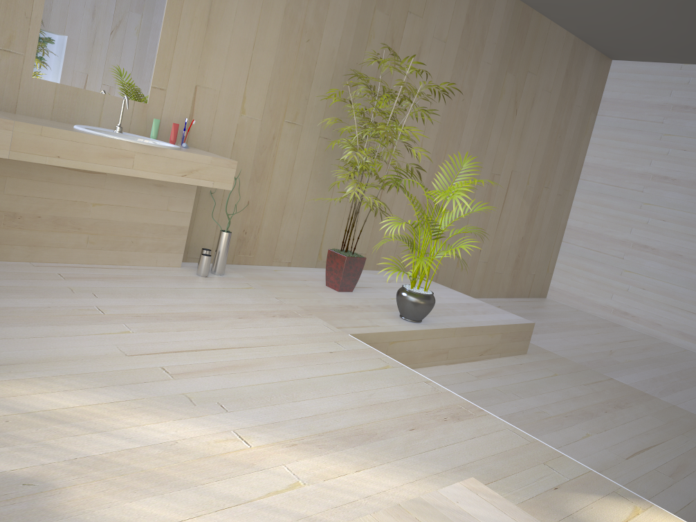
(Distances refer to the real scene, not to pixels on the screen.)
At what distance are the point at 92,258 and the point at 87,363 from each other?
4.69 feet

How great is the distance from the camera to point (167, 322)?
9.60 feet

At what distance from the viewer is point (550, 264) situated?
765 cm

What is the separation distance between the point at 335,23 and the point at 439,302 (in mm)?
2245

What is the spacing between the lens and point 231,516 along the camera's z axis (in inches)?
64.3

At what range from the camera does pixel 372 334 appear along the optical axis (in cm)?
356

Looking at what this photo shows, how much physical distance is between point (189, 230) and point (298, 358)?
5.34 ft

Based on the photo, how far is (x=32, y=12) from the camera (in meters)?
3.11

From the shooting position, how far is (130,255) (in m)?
3.73

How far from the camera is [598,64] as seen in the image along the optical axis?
709cm

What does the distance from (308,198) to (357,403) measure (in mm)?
2460

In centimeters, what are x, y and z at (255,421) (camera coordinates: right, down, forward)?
(-32, 56, 217)

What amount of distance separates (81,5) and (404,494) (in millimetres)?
2971

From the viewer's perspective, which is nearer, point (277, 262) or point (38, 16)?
point (38, 16)

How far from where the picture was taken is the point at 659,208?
6869mm

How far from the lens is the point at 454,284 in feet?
20.9

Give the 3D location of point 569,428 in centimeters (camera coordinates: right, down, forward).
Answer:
(126, 95, 356)

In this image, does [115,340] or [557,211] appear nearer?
[115,340]

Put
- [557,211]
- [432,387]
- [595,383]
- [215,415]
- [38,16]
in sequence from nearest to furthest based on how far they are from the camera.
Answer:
1. [215,415]
2. [432,387]
3. [38,16]
4. [595,383]
5. [557,211]

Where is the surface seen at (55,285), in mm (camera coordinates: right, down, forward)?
(-1465, 122, 3079)

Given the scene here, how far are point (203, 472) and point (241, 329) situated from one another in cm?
131

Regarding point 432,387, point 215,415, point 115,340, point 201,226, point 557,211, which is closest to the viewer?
point 215,415

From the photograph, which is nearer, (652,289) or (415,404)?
(415,404)
